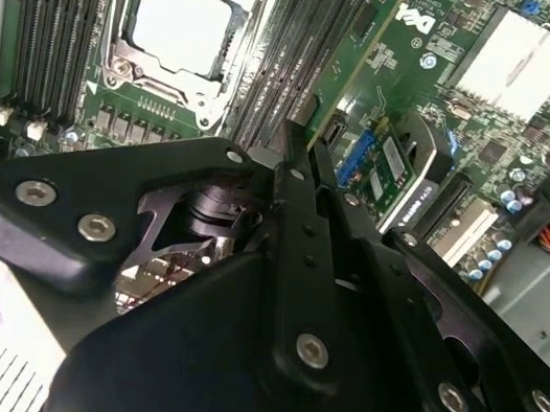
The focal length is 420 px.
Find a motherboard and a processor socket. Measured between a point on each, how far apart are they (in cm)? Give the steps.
Motherboard: at (436, 47), depth ~ 20.7 cm
Processor socket: at (192, 2), depth ~ 20.0 cm
Gap in the image plane ~ 12.3 cm
Depth gap = 20.7 - 20.0 = 0.7 cm
Straight-line distance = sqrt(gap in the image plane**2 + depth gap**2) = sqrt(12.3**2 + 0.7**2) = 12.3 cm
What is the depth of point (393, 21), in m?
0.203
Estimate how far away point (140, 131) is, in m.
0.239
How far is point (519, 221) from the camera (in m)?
0.241
